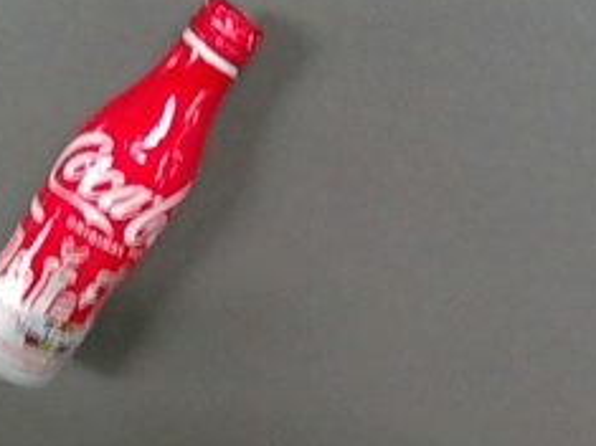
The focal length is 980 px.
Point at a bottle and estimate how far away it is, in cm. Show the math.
Position in the image: (123, 173)
Edges: (61, 152), (163, 227)
Apparent span = √((163 − 61)² + (227 − 152)²) = 127 px
Actual span ≈ 5.1 cm
Depth = focal length × actual span ÷ apparent span = 980 × 5.1 ÷ 127 = 39.4 cm
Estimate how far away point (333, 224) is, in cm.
44.9
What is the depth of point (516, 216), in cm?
44.5
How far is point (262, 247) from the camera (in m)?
0.453
